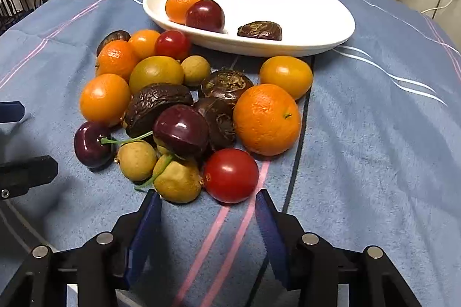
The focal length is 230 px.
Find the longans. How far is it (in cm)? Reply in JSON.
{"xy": [176, 181], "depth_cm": 11.4}
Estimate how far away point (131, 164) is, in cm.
12.3
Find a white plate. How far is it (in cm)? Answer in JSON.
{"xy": [301, 6], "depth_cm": 26.9}
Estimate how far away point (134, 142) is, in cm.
12.7
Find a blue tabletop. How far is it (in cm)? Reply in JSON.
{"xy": [375, 144], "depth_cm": 14.2}
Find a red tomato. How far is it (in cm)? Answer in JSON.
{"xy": [231, 176], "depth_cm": 11.3}
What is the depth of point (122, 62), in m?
0.161
